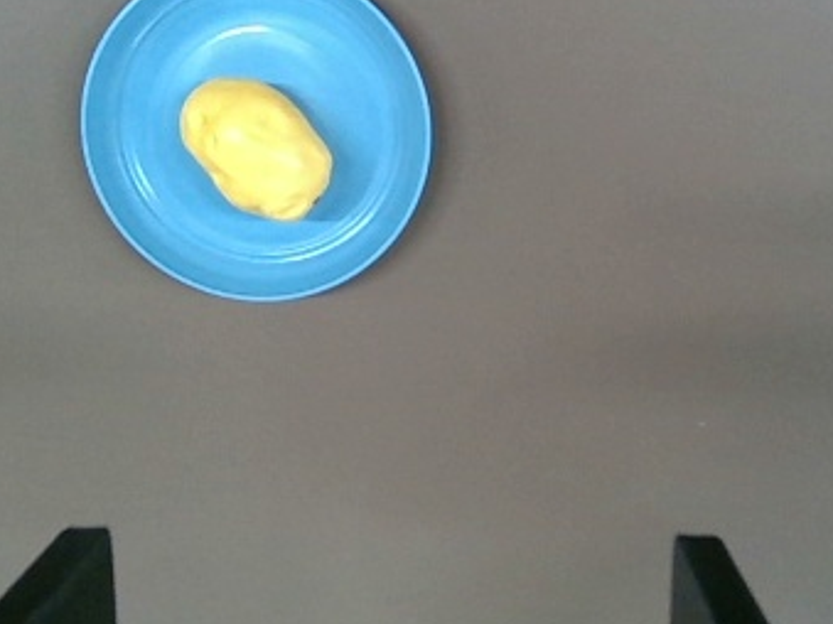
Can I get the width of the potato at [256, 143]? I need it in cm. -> 6 cm.
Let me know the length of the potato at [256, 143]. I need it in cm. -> 9 cm.
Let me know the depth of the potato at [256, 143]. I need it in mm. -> 508 mm.
